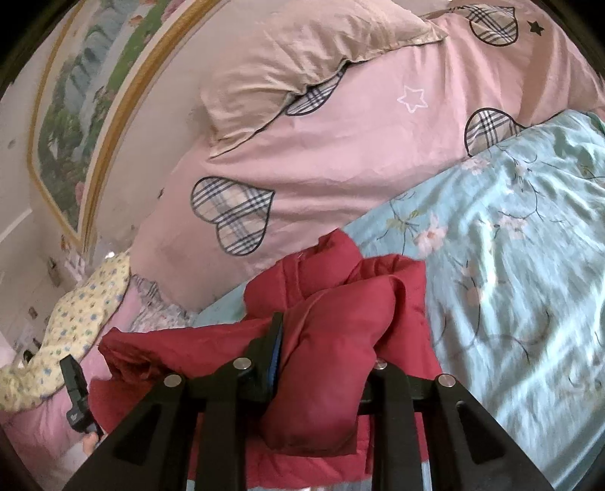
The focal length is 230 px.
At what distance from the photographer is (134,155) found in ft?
2.22

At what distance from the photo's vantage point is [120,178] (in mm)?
740

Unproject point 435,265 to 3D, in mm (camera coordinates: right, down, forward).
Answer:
(197, 9, 320)

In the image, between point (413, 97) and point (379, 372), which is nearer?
point (379, 372)

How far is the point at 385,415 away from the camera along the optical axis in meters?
0.05

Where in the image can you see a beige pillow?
(302, 49)

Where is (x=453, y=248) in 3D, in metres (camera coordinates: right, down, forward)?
(0.225, -0.016, 0.307)

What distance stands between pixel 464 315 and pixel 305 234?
37.4 centimetres

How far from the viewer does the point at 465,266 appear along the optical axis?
0.27 meters

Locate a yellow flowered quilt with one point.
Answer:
[75, 313]

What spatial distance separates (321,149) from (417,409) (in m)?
0.44

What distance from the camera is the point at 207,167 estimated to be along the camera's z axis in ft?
1.50

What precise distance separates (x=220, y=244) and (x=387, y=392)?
55.2cm

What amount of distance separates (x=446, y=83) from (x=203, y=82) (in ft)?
1.78

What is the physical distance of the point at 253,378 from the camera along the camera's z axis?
0.247 ft

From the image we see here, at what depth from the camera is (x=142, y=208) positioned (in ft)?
2.74

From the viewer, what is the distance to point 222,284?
2.119 ft

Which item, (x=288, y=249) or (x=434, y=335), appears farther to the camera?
(x=288, y=249)

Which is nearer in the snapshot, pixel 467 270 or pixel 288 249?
pixel 467 270
